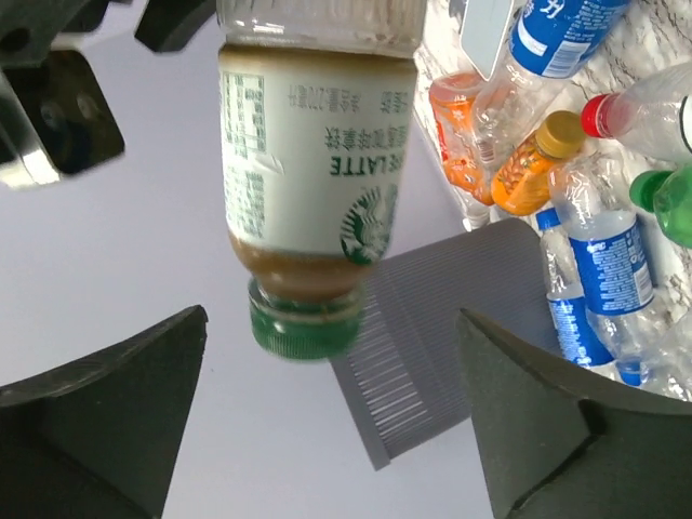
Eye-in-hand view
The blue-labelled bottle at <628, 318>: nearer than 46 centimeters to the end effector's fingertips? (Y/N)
Y.

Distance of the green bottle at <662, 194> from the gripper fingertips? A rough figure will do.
27 centimeters.

